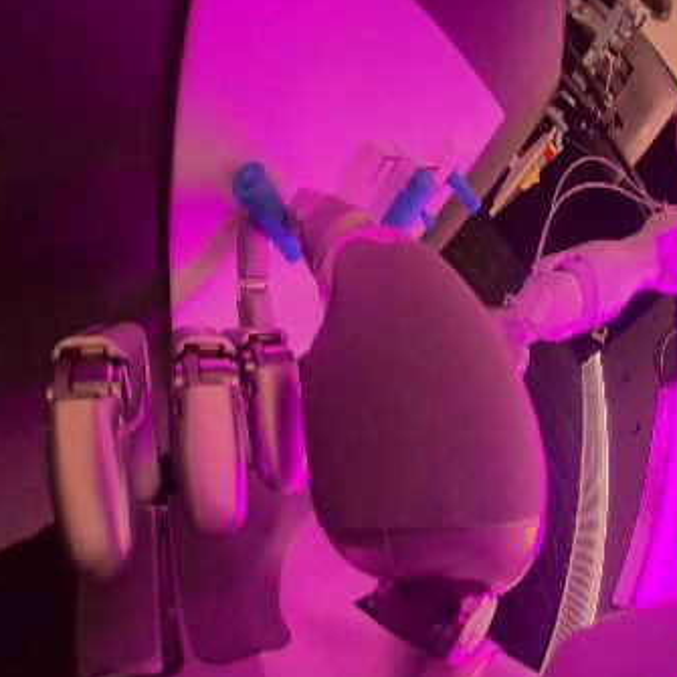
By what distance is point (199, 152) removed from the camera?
7.8cm

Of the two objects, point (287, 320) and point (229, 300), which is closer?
point (229, 300)

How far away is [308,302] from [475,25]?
0.234 m

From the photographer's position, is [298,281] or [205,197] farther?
[298,281]

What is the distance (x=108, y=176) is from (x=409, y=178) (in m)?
0.169

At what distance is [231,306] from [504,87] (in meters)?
0.320

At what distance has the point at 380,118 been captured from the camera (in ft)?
0.433

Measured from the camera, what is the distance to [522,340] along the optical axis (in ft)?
1.209

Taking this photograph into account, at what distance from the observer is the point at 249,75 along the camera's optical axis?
69mm

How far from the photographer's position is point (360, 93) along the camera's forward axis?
0.109 m

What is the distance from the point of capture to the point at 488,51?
144 mm

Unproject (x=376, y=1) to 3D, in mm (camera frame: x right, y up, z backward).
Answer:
(19, 105, -73)

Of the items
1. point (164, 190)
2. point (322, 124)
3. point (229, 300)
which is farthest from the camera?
point (229, 300)

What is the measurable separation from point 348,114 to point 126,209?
0.105 meters

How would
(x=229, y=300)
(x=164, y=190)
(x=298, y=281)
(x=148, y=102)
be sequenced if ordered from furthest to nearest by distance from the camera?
(x=298, y=281)
(x=229, y=300)
(x=164, y=190)
(x=148, y=102)

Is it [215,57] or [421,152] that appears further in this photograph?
[421,152]

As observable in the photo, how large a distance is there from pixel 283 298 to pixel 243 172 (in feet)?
0.427

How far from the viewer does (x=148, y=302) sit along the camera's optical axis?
0.381 feet

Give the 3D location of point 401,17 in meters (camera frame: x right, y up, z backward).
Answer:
(0.032, 0.112, -0.086)

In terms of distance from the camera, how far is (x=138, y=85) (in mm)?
49

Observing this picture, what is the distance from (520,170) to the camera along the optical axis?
1379mm

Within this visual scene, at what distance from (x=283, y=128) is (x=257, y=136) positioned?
0.013m

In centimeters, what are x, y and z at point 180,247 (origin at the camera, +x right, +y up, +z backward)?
(-6.9, 3.1, -10.4)
